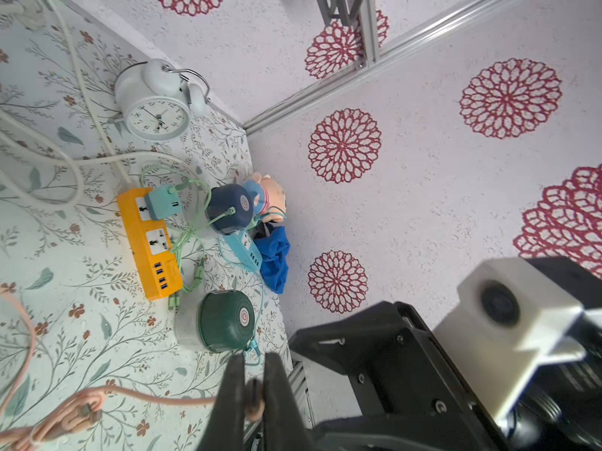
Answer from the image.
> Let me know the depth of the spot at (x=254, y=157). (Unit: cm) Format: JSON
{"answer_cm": 84.0}
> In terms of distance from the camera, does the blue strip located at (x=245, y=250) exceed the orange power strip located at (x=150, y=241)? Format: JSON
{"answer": true}
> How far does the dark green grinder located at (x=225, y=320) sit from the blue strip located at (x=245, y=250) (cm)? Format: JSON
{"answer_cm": 23.2}
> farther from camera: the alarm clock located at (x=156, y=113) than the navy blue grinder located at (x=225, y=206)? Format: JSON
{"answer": false}
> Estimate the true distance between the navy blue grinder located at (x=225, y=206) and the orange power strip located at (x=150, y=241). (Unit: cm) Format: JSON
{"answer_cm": 13.7}
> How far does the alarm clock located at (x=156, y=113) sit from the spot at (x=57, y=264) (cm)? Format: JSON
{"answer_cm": 22.8}
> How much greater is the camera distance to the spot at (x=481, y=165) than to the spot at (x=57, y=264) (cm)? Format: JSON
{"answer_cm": 43.8}
